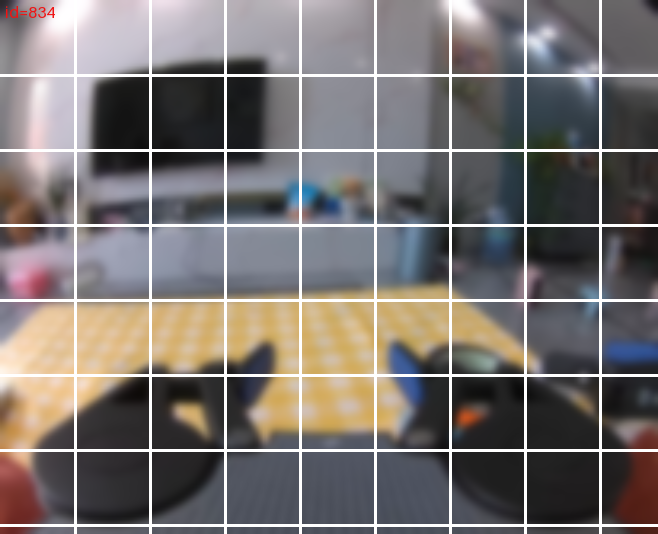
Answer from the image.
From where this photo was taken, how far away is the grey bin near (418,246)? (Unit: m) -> 1.81 metres
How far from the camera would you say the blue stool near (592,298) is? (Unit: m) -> 1.42 metres
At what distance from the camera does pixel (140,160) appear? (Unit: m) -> 1.61 metres
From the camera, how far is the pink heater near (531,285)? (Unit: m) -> 1.49 metres
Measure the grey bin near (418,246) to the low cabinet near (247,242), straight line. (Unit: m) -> 1.03 metres
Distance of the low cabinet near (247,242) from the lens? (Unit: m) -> 1.79 metres
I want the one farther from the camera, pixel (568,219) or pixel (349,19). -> pixel (568,219)
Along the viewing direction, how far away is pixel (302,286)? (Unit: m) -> 1.77 metres
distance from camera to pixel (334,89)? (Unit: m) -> 1.78 metres
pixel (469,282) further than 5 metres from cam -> no
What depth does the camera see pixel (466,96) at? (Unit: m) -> 1.98 metres
